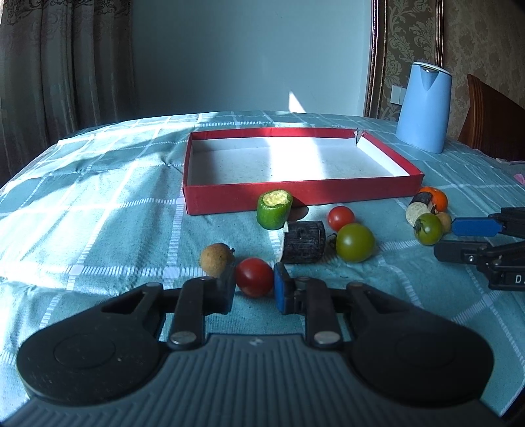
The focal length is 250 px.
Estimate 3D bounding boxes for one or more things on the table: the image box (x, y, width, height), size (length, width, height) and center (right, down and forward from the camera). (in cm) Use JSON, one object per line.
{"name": "black cylindrical chunk", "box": [280, 221, 46, 43], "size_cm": [3.3, 2.1, 3.0], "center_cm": [3.2, 2.7, 19.1]}

